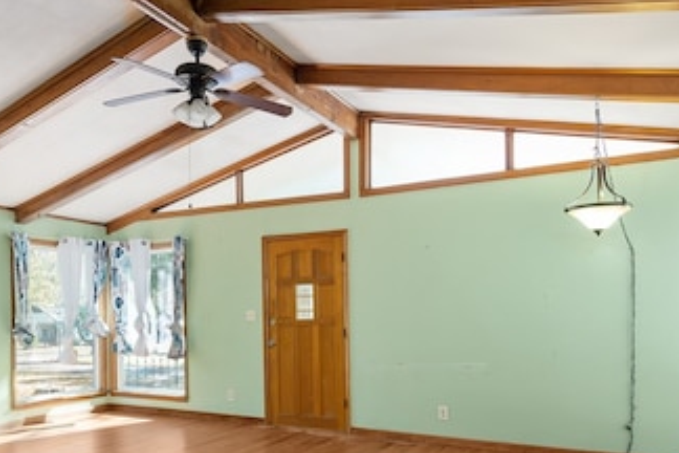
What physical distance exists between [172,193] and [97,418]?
2.83 metres

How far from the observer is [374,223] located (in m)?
5.62

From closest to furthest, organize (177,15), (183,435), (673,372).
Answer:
1. (177,15)
2. (673,372)
3. (183,435)

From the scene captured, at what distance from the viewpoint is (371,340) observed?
17.9ft

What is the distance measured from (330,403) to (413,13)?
12.7 feet

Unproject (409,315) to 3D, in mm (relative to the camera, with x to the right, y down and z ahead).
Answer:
(655, 878, 5320)

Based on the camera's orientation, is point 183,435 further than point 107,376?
No

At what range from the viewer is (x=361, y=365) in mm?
5466

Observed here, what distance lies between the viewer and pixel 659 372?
4381mm

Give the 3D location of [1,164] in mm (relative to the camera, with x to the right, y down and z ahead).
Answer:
(-3153, -548, 5154)

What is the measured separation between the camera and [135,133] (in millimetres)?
5207

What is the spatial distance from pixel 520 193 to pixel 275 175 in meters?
2.58

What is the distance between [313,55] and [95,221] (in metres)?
4.14

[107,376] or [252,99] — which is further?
[107,376]

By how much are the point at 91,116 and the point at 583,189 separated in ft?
13.5

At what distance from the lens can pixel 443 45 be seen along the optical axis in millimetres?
3687

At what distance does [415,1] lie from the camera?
2.98 meters

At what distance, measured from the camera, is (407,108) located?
534cm

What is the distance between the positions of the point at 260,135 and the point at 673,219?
3705mm

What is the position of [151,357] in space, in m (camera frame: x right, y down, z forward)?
(-2.36, 1.66, 6.72)

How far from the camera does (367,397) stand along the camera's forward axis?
5.40m

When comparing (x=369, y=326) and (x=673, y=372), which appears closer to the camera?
(x=673, y=372)

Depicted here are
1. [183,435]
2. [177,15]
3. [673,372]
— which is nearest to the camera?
[177,15]
